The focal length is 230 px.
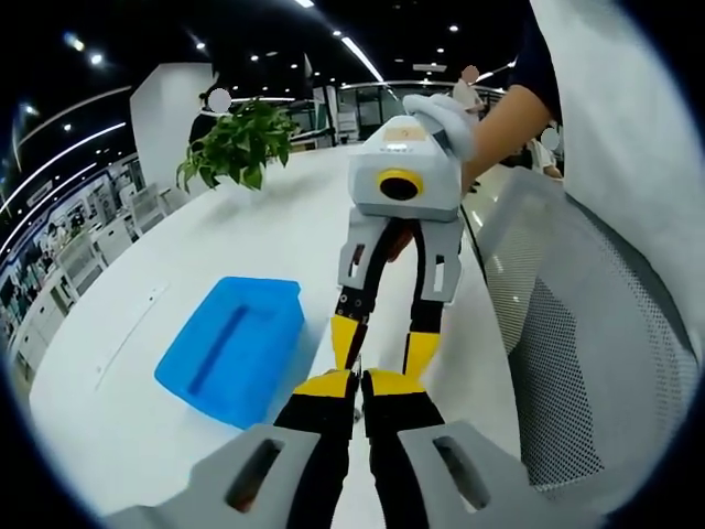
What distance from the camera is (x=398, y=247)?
20.5 cm

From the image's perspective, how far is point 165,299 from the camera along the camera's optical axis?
0.33m

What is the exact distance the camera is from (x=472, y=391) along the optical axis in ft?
0.57

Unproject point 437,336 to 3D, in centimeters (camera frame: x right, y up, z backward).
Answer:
(5.3, -4.7, -14.2)

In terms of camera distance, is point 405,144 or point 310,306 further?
point 310,306

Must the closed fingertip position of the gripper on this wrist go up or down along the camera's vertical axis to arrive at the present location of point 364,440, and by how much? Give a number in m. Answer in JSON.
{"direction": "down", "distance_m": 0.086}

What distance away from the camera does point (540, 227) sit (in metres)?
0.24

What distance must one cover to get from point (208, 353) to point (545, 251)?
0.44 metres

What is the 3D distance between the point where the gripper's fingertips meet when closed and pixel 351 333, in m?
0.04

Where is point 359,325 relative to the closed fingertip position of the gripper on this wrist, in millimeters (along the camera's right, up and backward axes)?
(-2, 16, -45)

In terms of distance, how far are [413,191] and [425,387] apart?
17.0cm

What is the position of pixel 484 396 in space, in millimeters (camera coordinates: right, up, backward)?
(117, -121, -167)

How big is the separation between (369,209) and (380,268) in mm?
45

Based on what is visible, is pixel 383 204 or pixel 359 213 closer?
pixel 383 204

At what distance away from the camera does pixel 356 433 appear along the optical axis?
0.16 metres

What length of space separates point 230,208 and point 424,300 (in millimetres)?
752

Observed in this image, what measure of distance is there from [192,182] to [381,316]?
2.97 m

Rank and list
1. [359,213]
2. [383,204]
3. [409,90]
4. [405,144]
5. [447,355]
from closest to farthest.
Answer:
[405,144]
[383,204]
[359,213]
[447,355]
[409,90]

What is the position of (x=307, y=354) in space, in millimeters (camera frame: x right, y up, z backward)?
(-53, -95, -232)

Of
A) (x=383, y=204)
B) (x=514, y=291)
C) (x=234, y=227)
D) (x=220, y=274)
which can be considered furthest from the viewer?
(x=234, y=227)

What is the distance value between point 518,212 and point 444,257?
0.786 ft

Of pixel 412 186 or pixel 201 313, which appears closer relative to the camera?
pixel 412 186

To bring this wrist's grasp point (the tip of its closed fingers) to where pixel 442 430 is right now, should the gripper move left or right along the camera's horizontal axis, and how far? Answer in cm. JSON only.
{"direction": "right", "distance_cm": 2.2}

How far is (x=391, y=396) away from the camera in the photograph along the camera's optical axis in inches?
3.04

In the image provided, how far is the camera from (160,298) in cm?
33.0

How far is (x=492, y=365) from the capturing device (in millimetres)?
191

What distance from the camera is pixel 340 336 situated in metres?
0.16
